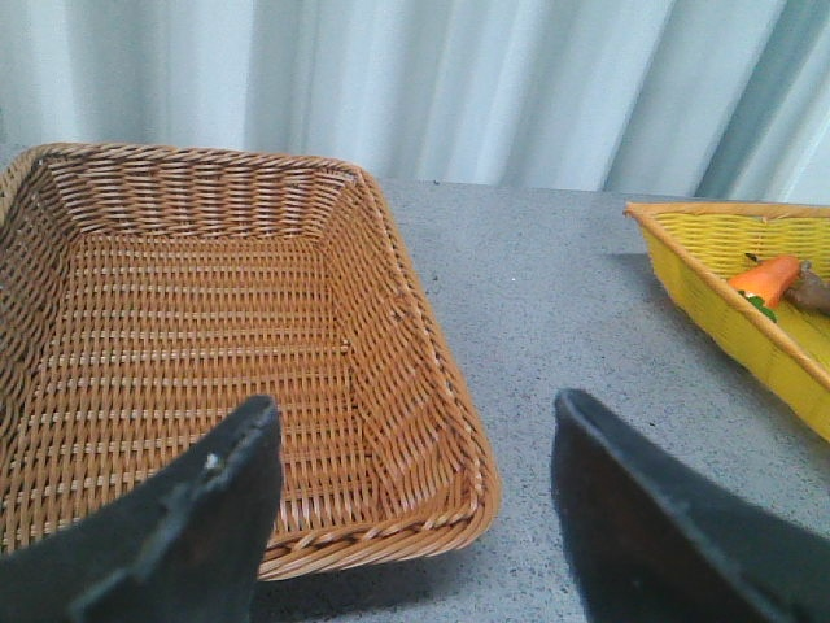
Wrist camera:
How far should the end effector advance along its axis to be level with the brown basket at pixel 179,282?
About 30.3 cm.
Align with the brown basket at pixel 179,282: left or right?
Left.
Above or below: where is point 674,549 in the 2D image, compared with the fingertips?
Below.
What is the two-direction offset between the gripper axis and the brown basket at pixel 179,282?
15.2 cm left / 7.5 cm down.
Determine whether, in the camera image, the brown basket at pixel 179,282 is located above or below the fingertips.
Above.
